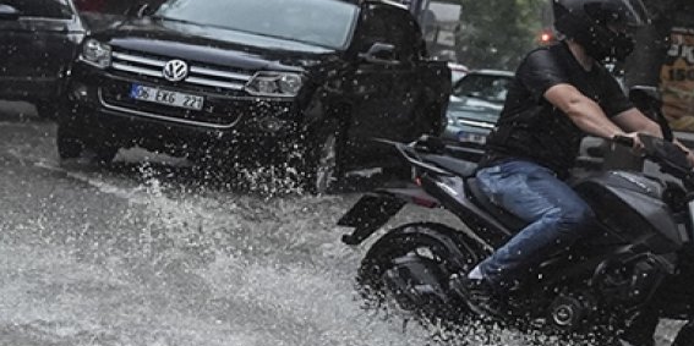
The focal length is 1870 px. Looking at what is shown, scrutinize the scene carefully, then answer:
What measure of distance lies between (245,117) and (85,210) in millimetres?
2211

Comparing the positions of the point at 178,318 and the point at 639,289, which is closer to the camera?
the point at 639,289

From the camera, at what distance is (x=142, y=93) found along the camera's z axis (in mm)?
14298

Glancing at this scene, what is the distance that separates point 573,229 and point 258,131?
7.12 metres

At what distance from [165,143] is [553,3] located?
710 centimetres

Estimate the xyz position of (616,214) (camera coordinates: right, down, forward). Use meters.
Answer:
(1.05, 0.16, 7.27)

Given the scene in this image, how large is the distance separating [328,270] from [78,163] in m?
5.35

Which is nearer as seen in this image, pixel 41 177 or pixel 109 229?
pixel 109 229

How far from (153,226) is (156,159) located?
4.73 meters

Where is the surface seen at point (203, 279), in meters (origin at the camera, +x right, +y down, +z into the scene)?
(-0.74, 0.55, 9.73)

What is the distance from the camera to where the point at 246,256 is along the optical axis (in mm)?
10904

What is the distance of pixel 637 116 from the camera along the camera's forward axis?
24.6ft

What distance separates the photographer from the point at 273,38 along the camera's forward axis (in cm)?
1530

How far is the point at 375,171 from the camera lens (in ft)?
60.7

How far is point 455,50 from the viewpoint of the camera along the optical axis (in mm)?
74399

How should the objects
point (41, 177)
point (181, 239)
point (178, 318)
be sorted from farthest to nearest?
point (41, 177) > point (181, 239) > point (178, 318)

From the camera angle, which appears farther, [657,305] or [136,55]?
[136,55]

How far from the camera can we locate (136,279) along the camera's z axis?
9494mm

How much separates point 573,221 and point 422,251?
4.00ft

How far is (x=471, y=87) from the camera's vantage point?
77.1 ft

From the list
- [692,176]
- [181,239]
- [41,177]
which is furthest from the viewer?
[41,177]

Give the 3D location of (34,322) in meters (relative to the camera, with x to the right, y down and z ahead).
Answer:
(-1.33, 0.63, 7.98)

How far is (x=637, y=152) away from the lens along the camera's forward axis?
7022 millimetres
